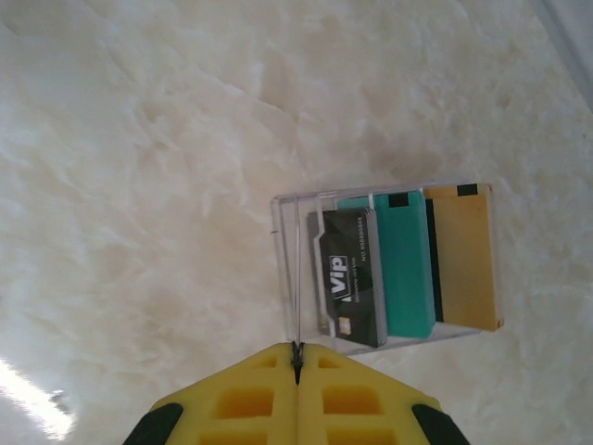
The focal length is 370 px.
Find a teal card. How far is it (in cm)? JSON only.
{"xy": [403, 264], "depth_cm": 23.1}
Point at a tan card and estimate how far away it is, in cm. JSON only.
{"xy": [463, 255], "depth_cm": 23.2}
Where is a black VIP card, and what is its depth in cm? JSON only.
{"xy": [350, 278], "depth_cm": 23.5}
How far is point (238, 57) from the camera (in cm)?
25.0
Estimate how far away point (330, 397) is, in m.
0.072
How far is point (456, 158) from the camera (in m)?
0.307
